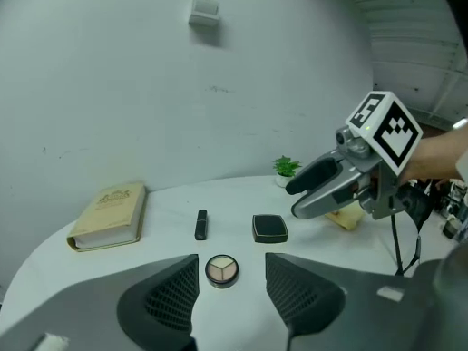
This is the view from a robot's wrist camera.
Could you check which is nearer to the camera, the square black compact or the round eyeshadow palette?
=> the round eyeshadow palette
How far apart are the round eyeshadow palette @ (222, 271) and the tan book @ (111, 216) in real space, point to point?
=> 25.4 centimetres
would the square black compact be more than 3.4 centimetres across
=> yep
What is the depth value of the tan book?
=> 22.7 centimetres
What's the depth of the black lipstick in this frame?
=> 26.5 centimetres
